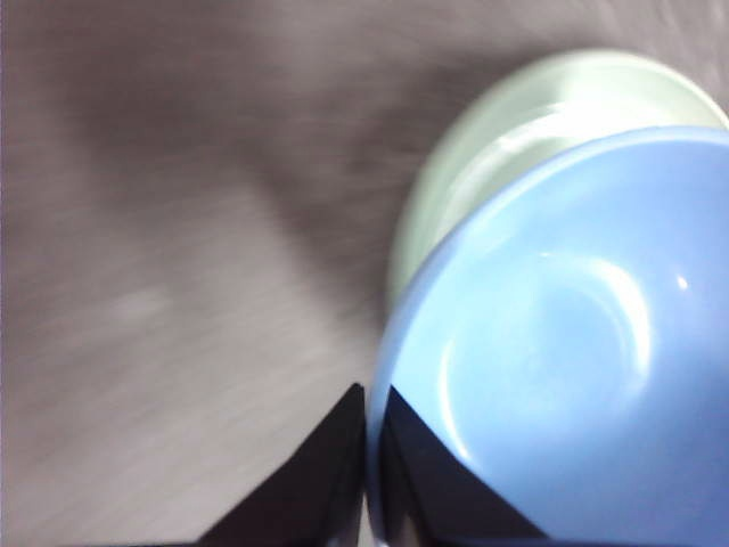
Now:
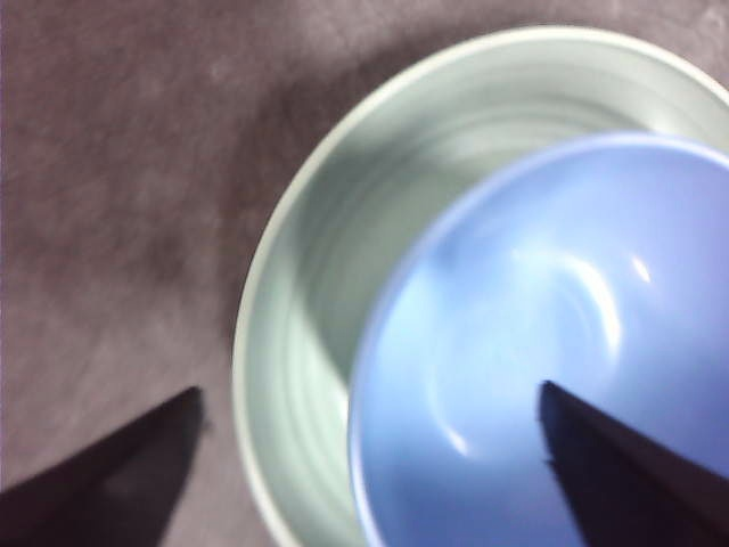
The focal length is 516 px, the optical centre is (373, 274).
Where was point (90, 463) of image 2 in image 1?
on the gripper
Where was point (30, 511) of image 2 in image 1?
on the gripper
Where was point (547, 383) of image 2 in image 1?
on the gripper
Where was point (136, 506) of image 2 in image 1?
on the gripper
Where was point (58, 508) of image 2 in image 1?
on the gripper
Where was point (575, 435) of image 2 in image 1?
on the gripper
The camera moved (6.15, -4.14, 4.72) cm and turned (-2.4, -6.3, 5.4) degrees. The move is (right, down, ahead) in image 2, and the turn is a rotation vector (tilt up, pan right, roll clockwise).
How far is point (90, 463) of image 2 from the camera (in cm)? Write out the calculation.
Same point in image 1: it moves with the camera, so can't triangulate
Estimated depth ≈ 8.7 cm
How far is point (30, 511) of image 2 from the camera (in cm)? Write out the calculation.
Same point in image 1: it moves with the camera, so can't triangulate
Estimated depth ≈ 7.4 cm
